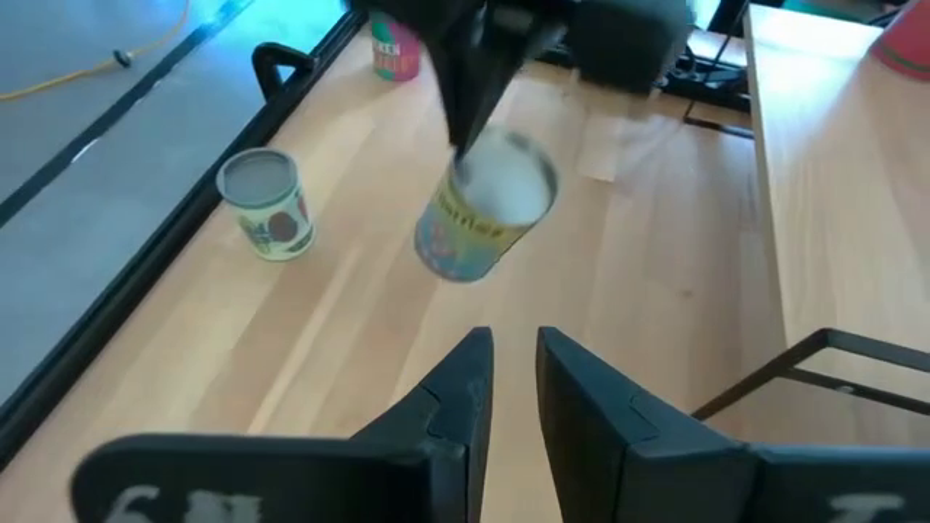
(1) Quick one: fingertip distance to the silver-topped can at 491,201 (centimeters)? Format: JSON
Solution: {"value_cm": 17.9}
